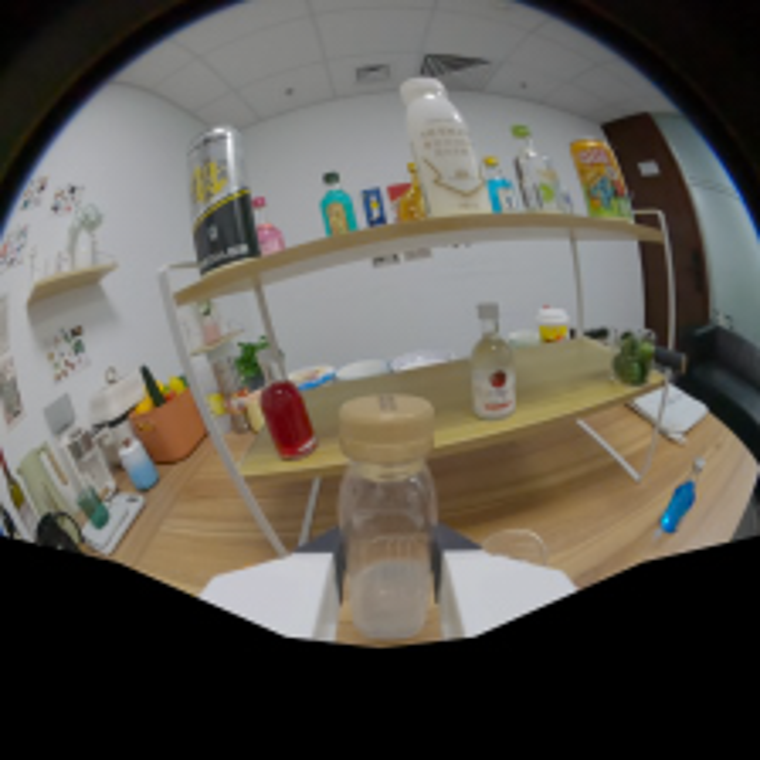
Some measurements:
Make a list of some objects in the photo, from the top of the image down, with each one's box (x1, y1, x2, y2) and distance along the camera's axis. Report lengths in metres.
black and silver can: [187, 126, 261, 275], 0.166 m
clear glass bottle: [512, 126, 563, 214], 0.171 m
clear glass bottle: [482, 156, 519, 214], 0.262 m
teal liquid bottle: [322, 173, 356, 238], 0.277 m
clear glass bottle: [251, 197, 285, 254], 0.288 m
two-tier wooden shelf: [159, 214, 668, 553], 0.282 m
clear glass bottle: [472, 302, 516, 421], 0.227 m
green potted plant: [234, 336, 268, 390], 1.377 m
red liquid bottle: [258, 349, 319, 458], 0.242 m
clear glass bottle: [210, 356, 251, 434], 0.661 m
orange basket: [129, 390, 207, 465], 0.581 m
clear glass bottle: [339, 394, 438, 641], 0.100 m

